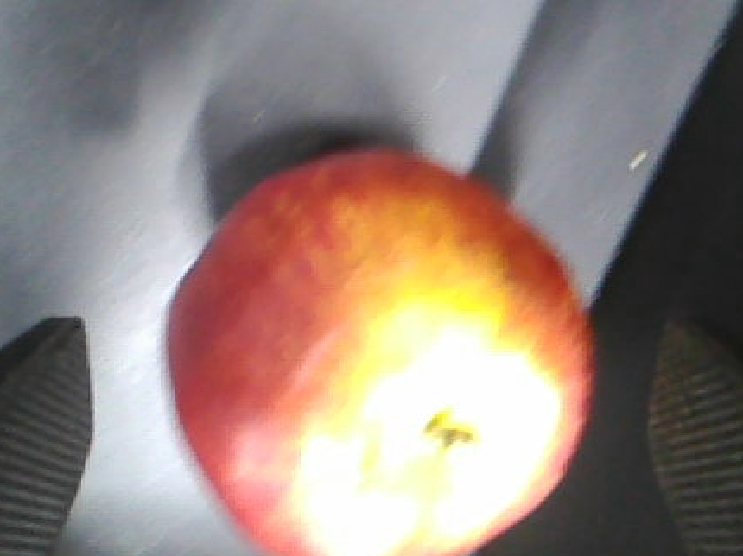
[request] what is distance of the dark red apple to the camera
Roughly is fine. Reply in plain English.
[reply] The image puts the dark red apple at a depth of 139 mm.
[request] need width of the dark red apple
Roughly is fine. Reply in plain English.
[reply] The span of the dark red apple from edge to edge is 72 mm.
